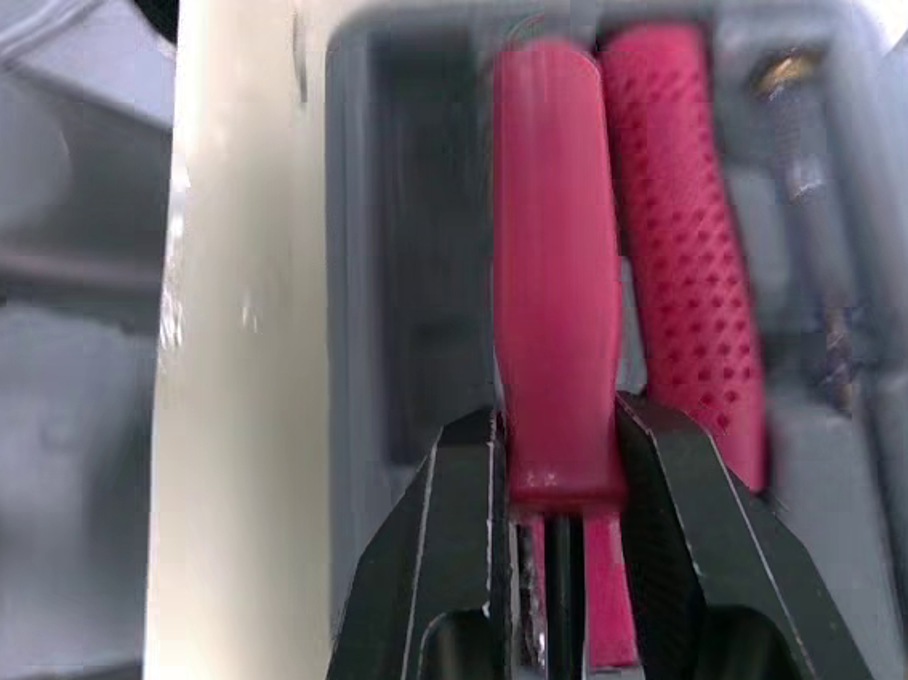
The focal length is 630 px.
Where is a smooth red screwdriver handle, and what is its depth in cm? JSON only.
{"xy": [554, 319], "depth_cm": 9.1}
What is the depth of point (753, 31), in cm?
13.3
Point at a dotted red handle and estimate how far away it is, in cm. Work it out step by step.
Location: (684, 290)
Endpoints: (631, 268), (740, 251)
Size in the image = √((740 - 631)² + (268 - 251)²) = 110 px
Actual size ≈ 2.2 cm
Distance = focal length · actual size / size in the image = 630 · 2.2 / 110 = 12.6 cm
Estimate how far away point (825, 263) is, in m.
0.13
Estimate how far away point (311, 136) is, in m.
0.15
